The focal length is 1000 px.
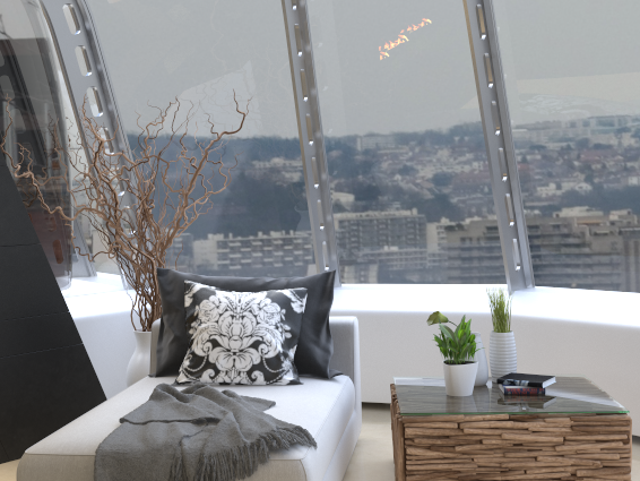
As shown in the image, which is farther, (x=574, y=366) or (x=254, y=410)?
(x=574, y=366)

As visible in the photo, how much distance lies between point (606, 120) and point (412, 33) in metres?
1.31

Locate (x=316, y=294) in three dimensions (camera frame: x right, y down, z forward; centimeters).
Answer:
(-2, 29, 542)

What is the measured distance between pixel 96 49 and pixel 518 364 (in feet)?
11.6

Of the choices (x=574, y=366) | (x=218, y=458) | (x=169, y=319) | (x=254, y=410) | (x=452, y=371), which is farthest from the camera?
(x=574, y=366)

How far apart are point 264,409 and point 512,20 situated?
2930 millimetres

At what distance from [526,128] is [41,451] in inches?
142

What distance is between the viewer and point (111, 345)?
6702 millimetres

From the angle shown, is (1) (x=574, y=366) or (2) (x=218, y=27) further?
(2) (x=218, y=27)

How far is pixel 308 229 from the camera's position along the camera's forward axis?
22.8 ft

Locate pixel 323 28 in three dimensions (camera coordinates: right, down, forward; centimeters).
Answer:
(3, -137, 643)

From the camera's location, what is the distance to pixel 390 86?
6.44 meters

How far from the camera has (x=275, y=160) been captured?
6854mm

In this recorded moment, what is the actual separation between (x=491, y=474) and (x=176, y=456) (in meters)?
1.44

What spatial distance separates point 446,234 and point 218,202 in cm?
161

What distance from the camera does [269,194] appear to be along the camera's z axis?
696cm

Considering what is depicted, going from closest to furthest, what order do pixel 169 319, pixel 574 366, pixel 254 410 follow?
pixel 254 410 → pixel 169 319 → pixel 574 366

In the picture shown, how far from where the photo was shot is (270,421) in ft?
13.5

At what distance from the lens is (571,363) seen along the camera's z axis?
580 centimetres

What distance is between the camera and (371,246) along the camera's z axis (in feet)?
22.6

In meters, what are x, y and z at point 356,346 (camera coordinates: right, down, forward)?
(0.20, 0.58, 5.59)

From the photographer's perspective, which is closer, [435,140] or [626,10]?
[626,10]

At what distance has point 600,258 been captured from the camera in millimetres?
6150
